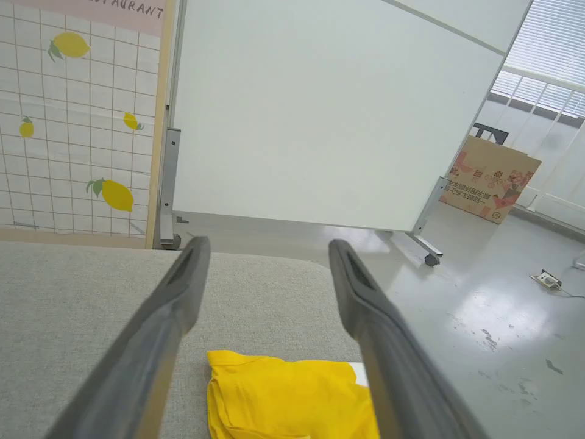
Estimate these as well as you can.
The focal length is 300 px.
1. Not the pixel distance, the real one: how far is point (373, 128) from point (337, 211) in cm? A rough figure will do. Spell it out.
thirty-six centimetres
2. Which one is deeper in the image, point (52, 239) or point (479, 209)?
point (479, 209)
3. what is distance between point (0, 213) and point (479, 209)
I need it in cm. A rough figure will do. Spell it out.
two hundred seventy-five centimetres
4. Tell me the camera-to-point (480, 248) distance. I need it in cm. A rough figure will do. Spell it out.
one hundred eighty-three centimetres
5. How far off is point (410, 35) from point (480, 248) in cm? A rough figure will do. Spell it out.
one hundred thirty-one centimetres
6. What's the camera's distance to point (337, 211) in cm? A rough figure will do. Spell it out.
one hundred twenty-nine centimetres
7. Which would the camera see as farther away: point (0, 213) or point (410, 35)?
point (410, 35)
